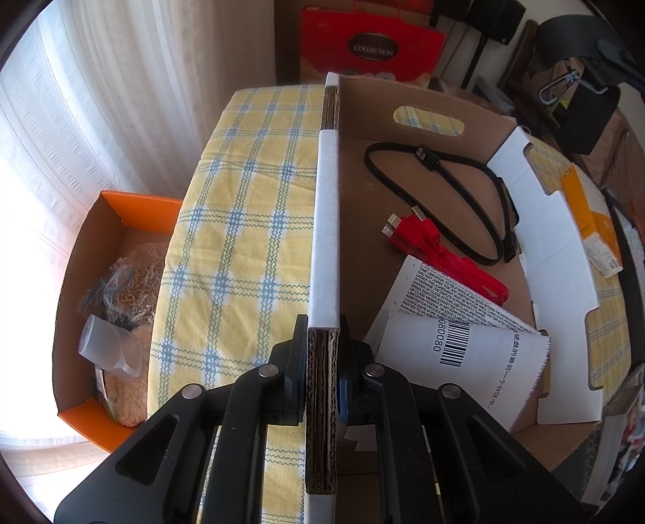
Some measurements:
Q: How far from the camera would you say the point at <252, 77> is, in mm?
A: 338 mm
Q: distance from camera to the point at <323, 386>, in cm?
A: 7.2 cm
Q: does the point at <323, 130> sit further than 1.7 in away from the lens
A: Yes
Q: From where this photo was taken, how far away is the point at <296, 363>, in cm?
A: 7.7 cm
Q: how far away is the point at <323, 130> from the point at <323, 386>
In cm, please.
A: 11.0 cm
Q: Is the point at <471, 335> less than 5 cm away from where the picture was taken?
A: No
